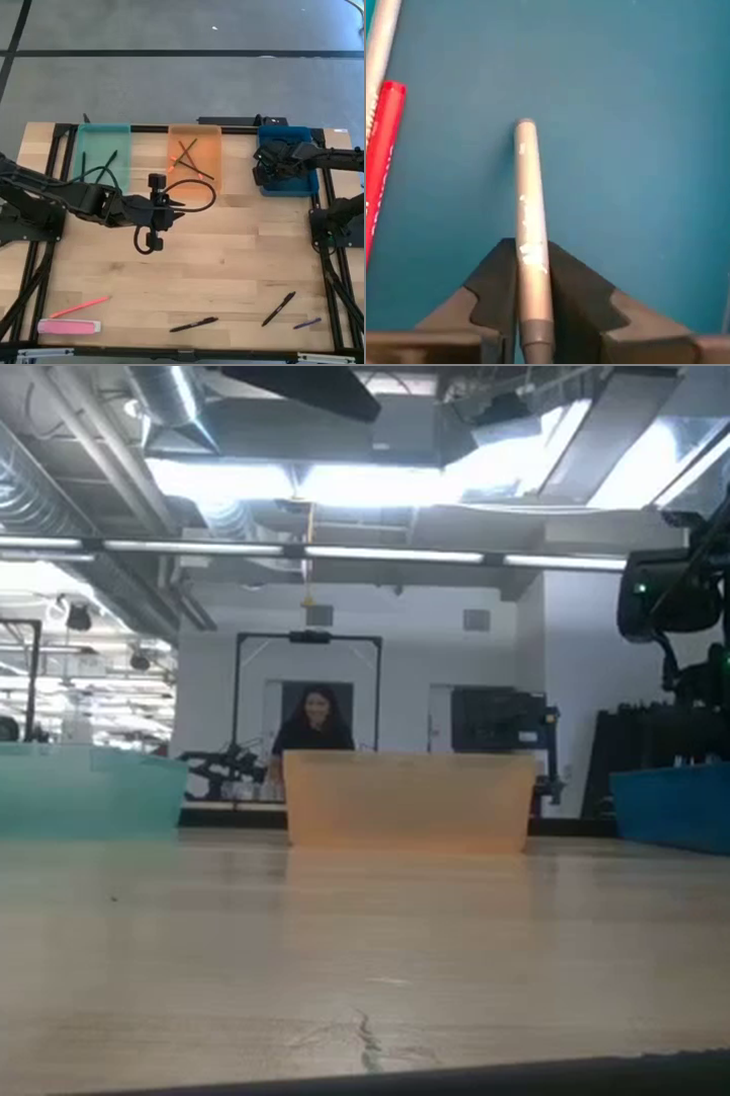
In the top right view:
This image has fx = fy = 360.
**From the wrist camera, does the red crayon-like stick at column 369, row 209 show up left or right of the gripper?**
left

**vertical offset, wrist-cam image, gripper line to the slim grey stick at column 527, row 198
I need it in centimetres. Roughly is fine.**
up: 2

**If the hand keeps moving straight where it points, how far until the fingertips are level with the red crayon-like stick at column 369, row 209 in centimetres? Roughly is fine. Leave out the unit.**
2

